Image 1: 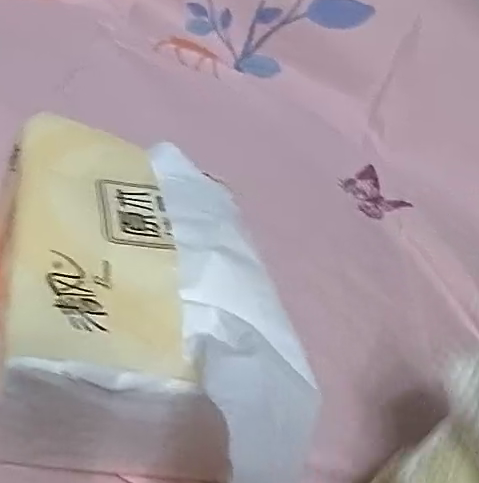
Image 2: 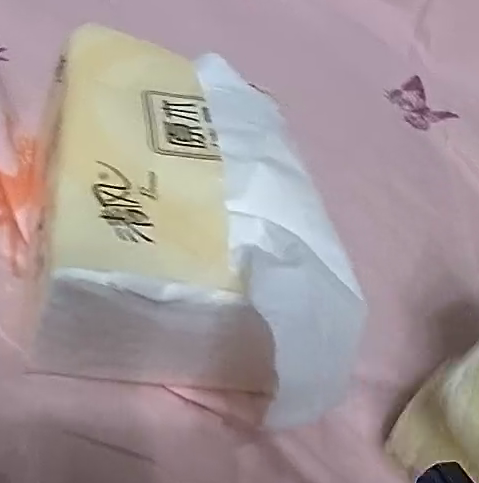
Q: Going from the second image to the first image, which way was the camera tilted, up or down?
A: Up.
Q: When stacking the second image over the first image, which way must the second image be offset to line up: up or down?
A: Down.
